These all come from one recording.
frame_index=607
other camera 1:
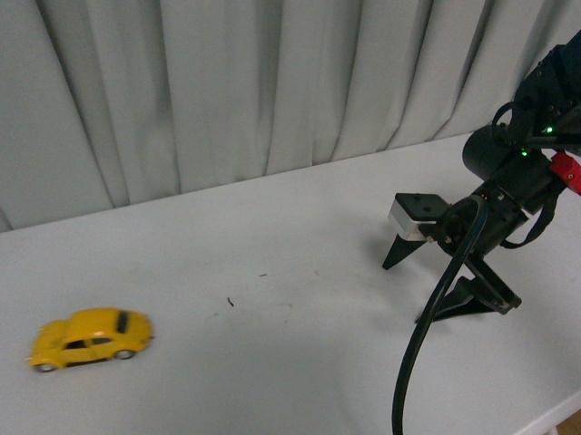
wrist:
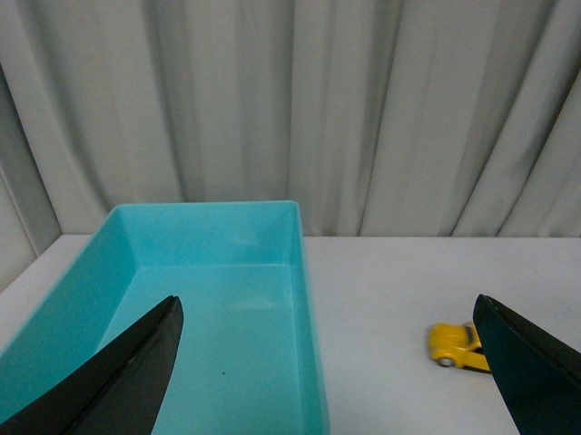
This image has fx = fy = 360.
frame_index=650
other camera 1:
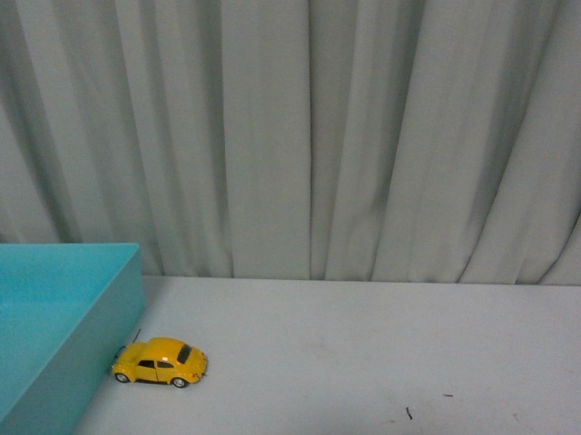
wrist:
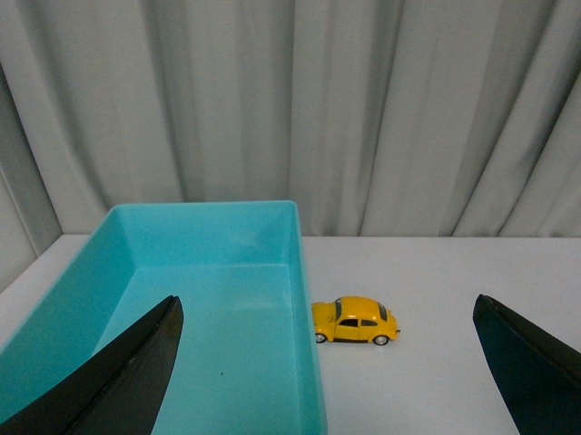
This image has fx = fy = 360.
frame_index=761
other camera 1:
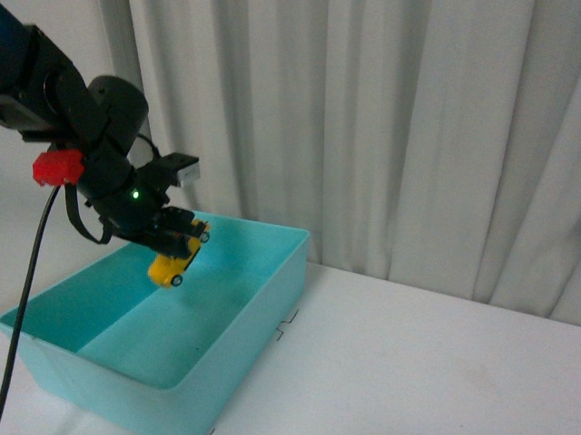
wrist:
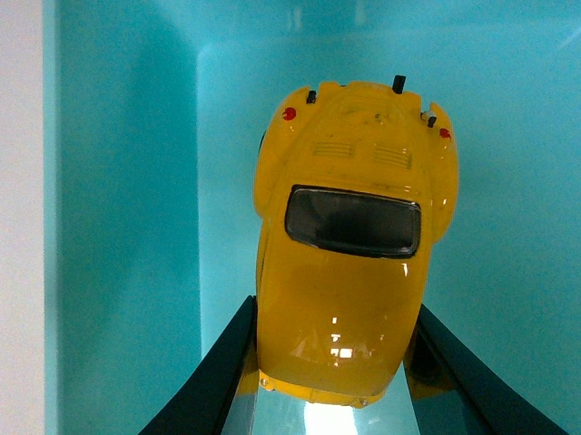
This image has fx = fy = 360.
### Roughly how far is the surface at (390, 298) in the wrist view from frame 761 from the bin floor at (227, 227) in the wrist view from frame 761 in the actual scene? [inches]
Roughly 6 inches.

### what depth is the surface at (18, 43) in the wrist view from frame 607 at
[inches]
The depth is 17 inches.

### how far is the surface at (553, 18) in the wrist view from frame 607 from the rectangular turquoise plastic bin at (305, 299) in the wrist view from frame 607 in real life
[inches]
The distance is about 16 inches.

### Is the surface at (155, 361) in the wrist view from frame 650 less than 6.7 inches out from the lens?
yes

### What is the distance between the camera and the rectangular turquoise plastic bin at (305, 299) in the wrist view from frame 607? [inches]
13 inches from the camera.

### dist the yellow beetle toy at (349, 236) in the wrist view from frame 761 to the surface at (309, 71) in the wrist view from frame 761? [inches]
Somewhere around 6 inches.

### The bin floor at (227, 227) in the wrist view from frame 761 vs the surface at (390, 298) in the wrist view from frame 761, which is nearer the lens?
the surface at (390, 298) in the wrist view from frame 761

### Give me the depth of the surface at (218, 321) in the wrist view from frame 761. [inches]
8 inches or so.

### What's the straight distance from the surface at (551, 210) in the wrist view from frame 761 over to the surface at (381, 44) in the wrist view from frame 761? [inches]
About 5 inches.

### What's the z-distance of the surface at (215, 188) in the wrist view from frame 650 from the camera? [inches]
Its depth is about 21 inches.

